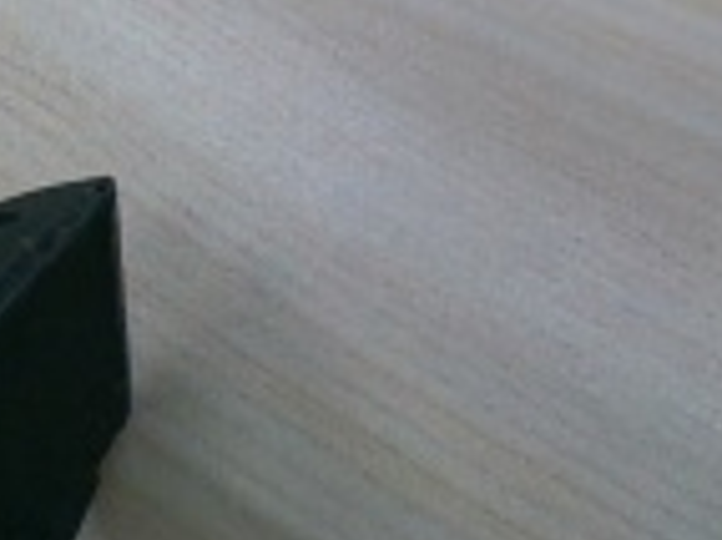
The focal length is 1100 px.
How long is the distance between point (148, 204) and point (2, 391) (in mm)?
51

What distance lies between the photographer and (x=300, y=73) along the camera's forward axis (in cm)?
12.2

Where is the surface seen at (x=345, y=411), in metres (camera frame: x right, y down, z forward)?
(-0.001, 0.013, 0.108)

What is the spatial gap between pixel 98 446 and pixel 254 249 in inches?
1.35

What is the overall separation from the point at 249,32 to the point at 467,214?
33 mm

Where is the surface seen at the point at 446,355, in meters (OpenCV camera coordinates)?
(0.009, 0.008, 0.109)

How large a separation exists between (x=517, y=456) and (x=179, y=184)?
0.045m

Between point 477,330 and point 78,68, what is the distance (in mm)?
54

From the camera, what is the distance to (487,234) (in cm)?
11.3

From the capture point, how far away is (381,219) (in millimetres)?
115

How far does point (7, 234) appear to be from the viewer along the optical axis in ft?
0.252

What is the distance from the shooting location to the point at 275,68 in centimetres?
12.3

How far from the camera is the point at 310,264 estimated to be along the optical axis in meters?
0.114

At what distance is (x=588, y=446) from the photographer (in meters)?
0.105

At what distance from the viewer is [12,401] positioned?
7.0cm

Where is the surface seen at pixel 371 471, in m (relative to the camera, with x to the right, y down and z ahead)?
(0.001, 0.019, 0.106)

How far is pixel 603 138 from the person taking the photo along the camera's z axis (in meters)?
0.116
